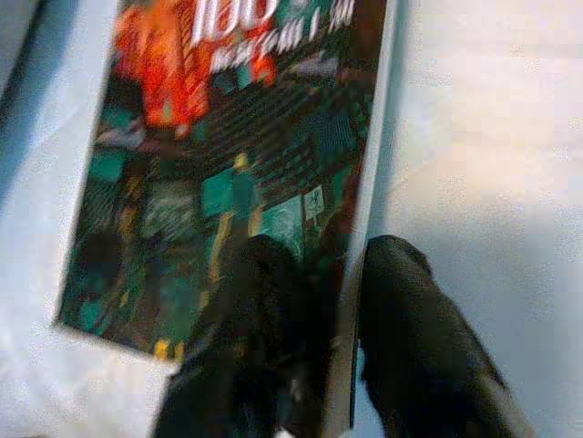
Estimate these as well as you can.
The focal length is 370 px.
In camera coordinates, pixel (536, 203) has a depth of 11.2 cm.
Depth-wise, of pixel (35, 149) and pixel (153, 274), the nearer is pixel (153, 274).
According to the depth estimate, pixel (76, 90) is 20.7 cm from the camera.
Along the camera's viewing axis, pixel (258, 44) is 13.7 cm out.
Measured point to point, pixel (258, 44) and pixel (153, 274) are 9.9 cm apart.
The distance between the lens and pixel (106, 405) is 17.2 cm.
